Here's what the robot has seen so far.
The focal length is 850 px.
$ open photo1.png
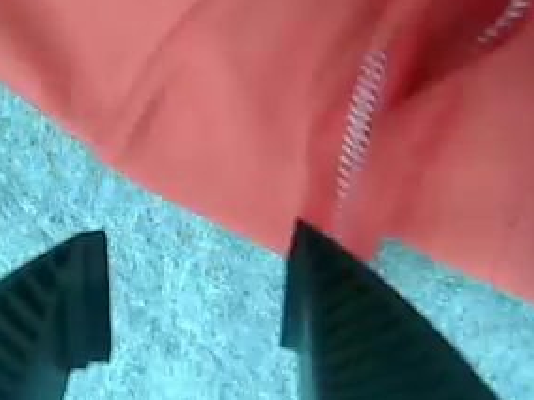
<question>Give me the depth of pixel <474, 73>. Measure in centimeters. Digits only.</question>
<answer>20.0</answer>
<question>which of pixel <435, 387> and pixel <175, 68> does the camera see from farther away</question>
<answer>pixel <175, 68></answer>
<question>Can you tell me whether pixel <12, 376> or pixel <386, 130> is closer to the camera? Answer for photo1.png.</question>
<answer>pixel <12, 376></answer>
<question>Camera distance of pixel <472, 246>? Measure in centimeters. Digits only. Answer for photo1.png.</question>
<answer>20.9</answer>
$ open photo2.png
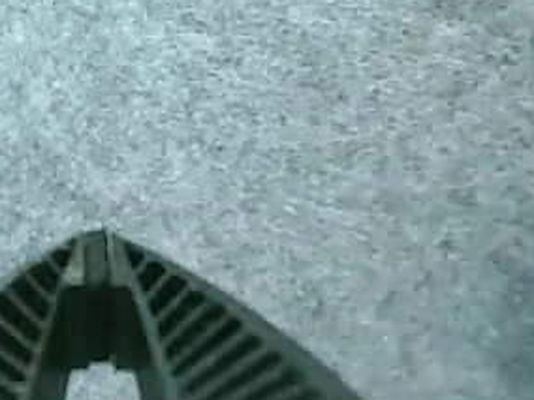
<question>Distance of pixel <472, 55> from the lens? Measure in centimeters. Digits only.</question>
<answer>21.5</answer>
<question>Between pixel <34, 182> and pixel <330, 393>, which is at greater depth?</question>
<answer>pixel <34, 182></answer>
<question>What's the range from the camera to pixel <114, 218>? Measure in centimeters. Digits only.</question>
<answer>23.9</answer>
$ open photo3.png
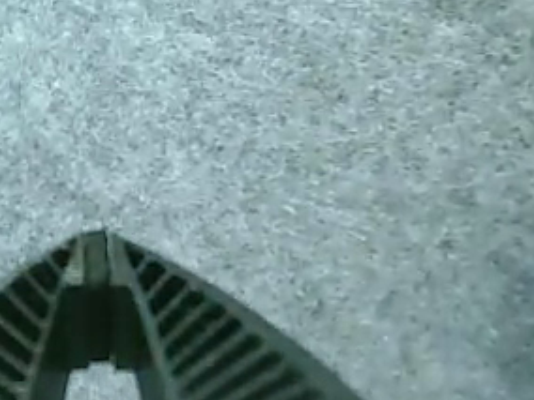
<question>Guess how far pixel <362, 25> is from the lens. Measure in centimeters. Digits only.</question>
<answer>22.5</answer>
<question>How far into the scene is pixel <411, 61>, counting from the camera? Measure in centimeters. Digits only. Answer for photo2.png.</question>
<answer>21.9</answer>
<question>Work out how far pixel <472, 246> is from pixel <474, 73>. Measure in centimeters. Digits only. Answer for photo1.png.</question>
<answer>4.1</answer>
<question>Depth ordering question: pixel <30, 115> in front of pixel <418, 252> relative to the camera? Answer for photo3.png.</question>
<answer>no</answer>
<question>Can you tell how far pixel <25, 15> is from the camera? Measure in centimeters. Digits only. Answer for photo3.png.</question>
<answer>26.0</answer>
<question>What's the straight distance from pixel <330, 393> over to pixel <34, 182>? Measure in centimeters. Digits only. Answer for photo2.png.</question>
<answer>17.4</answer>
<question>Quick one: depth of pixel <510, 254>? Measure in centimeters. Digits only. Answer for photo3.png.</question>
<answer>20.5</answer>
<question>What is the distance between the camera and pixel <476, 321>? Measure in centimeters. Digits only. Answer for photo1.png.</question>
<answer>22.0</answer>
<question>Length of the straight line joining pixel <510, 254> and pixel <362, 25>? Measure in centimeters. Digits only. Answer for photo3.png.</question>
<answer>6.8</answer>
